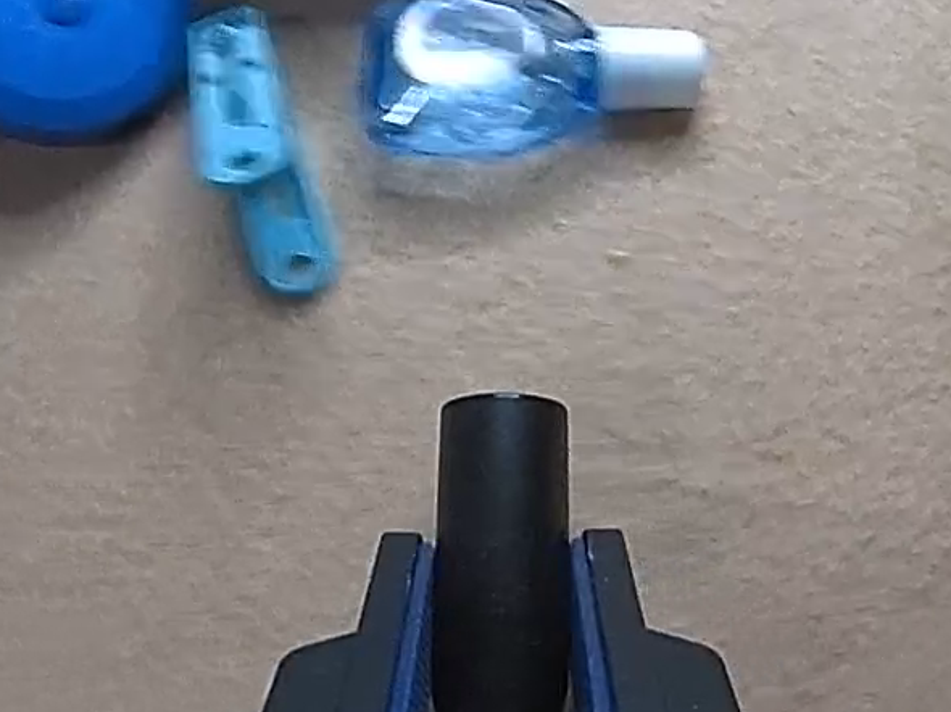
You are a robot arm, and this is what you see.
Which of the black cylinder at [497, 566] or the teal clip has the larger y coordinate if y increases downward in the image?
The black cylinder
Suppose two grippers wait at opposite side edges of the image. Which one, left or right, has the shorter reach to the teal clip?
Left
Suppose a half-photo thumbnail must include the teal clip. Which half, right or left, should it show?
Left
